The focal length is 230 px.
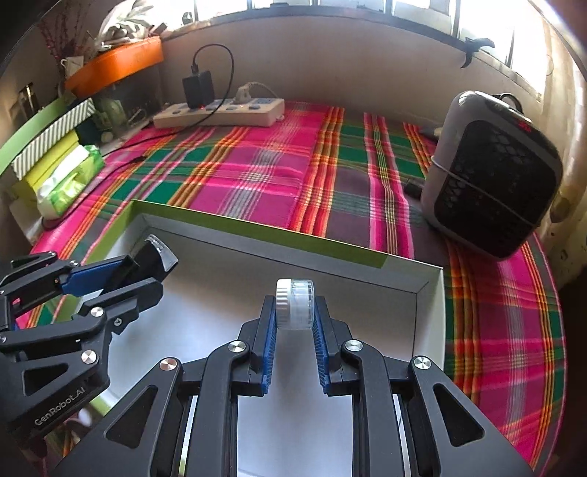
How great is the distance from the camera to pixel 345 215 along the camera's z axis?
0.19 m

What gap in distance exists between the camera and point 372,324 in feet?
0.43

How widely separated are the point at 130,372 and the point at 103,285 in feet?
0.20

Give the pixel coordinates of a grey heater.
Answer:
(488, 173)

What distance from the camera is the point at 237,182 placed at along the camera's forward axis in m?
0.22

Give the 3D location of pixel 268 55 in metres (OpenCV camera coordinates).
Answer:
(-0.048, -0.386, 0.335)

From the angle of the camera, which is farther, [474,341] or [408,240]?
[408,240]

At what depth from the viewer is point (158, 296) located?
0.12 metres

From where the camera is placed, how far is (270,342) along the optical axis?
0.280 ft

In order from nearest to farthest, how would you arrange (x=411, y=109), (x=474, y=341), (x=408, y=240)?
(x=474, y=341)
(x=408, y=240)
(x=411, y=109)

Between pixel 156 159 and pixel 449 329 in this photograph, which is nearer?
pixel 449 329

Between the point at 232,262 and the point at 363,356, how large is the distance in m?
0.12

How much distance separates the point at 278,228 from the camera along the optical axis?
0.452 ft

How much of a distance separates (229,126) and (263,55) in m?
0.20

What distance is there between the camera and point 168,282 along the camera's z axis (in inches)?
5.90

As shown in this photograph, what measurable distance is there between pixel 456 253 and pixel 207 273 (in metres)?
0.21

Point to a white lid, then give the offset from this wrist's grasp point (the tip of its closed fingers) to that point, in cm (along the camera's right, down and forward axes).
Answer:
(295, 305), offset (0.1, -0.9, -2.5)

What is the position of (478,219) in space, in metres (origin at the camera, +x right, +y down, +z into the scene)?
(0.152, -0.021, 0.136)

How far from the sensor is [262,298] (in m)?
0.14
